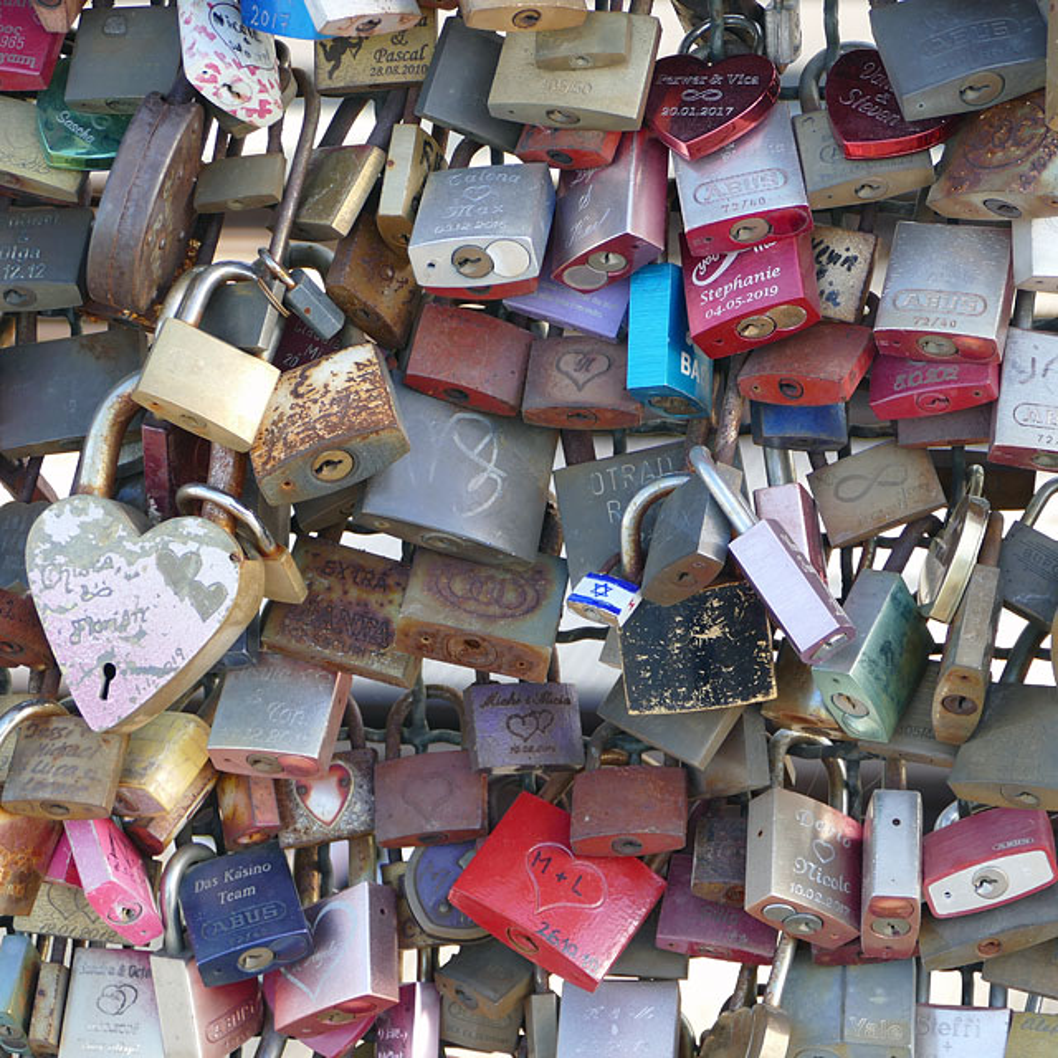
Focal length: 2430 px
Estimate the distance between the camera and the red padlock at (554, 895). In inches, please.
28.1 in
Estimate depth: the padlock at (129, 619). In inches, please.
26.5 in
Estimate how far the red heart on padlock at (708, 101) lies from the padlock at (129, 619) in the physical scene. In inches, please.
8.5 in
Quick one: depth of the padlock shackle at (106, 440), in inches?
27.4 in
